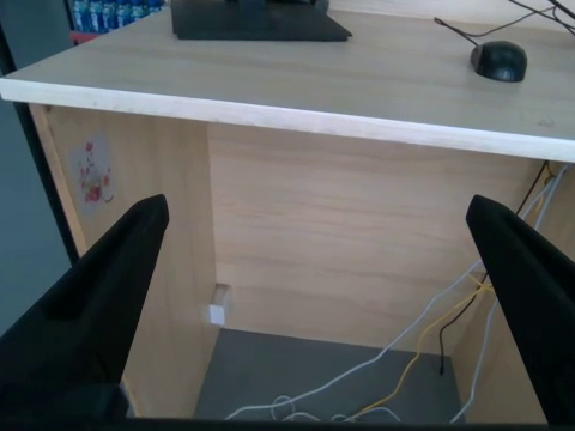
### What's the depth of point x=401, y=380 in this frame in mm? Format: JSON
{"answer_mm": 1090}

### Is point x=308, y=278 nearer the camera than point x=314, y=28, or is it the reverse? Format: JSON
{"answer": "point x=314, y=28"}

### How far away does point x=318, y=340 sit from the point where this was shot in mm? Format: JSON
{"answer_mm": 1164}

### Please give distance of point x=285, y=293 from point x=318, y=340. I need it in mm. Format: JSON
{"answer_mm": 209}

